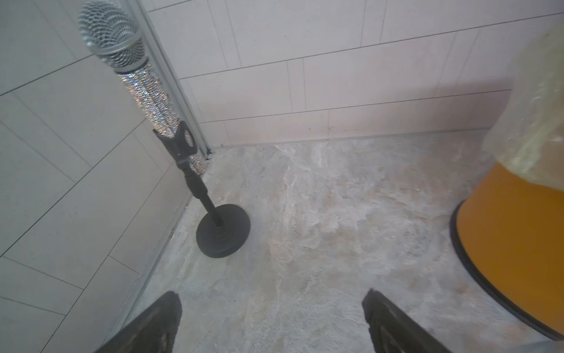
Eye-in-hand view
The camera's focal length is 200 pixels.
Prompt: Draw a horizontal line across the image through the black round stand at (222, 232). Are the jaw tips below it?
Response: Yes.

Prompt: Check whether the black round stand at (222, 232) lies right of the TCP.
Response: No.

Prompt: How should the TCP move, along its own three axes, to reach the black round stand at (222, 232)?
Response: The fingertips will meet the black round stand at (222, 232) after a gripper-frame move of 0.10 metres to the left, 0.16 metres down and 0.24 metres forward.

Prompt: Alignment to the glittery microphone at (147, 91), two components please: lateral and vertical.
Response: Shift 0.14 metres to the left and 0.08 metres up.

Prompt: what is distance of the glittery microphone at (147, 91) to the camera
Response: About 0.22 metres.

